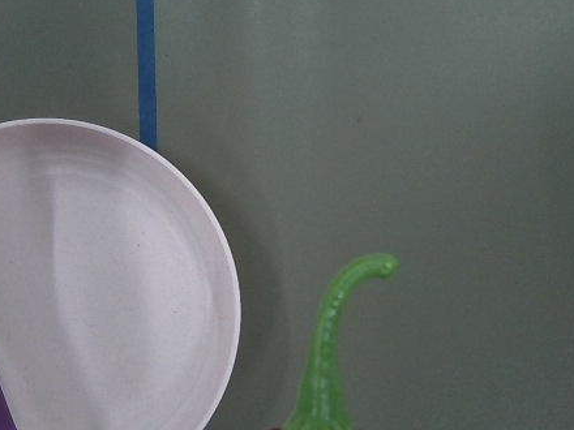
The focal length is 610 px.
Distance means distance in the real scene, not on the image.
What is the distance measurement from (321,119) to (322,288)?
0.316ft

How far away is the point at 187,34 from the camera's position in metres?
0.34

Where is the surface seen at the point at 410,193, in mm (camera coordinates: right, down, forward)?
(70, -12, 347)

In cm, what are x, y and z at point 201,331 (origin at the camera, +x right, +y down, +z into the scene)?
(-4.7, 6.4, 33.7)

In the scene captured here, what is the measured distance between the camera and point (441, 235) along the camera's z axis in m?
0.35

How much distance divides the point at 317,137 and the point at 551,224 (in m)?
0.14

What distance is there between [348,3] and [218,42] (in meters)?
0.08

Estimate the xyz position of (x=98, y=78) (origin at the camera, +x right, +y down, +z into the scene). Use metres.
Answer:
(-0.107, -0.077, 0.337)

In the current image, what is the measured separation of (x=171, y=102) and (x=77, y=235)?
9.1 centimetres

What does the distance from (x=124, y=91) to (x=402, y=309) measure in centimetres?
20.0

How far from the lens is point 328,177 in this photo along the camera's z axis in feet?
1.13

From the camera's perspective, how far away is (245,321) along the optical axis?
344 mm

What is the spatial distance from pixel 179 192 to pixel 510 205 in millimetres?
188

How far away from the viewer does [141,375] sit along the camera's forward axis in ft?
1.11

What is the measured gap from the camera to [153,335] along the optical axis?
337 mm

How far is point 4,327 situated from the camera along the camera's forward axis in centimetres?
33.4

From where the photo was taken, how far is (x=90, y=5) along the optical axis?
1.104 ft

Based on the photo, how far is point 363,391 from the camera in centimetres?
34.8

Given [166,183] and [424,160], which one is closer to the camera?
[166,183]

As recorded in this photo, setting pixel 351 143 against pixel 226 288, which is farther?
pixel 351 143

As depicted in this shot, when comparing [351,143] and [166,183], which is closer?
[166,183]
